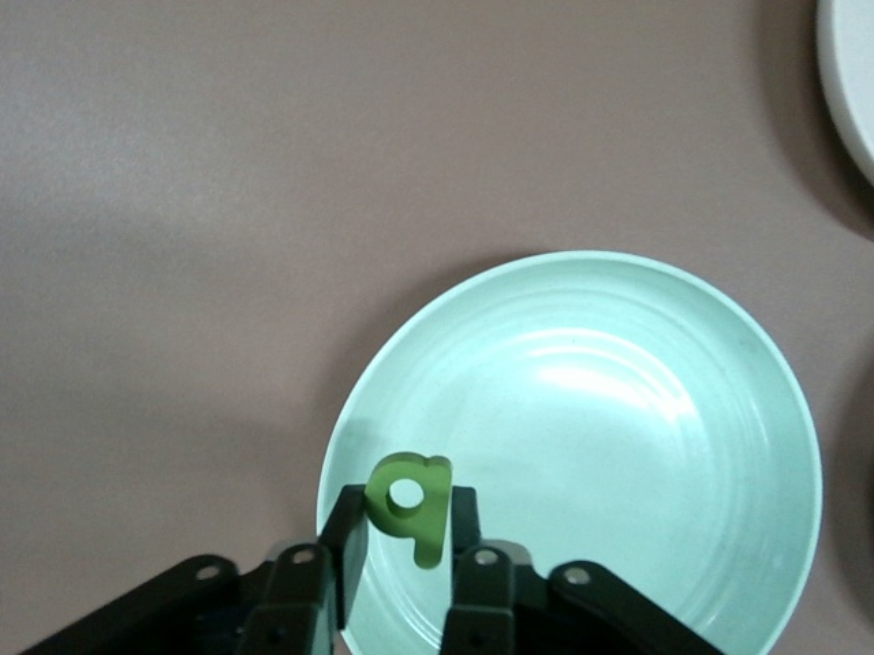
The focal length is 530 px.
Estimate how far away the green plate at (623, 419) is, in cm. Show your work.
Physical size ~ 13.3 cm
Edges: (549, 569), (647, 259)
Size in pixels = sqrt((647 - 549)**2 + (569 - 259)**2) = 325 px
Depth = focal length * physical size / size in pixels = 530 * 13.3 / 325 = 21.7 cm
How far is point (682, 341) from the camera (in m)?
0.214
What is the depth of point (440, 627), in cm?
21.3
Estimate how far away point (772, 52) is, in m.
0.226
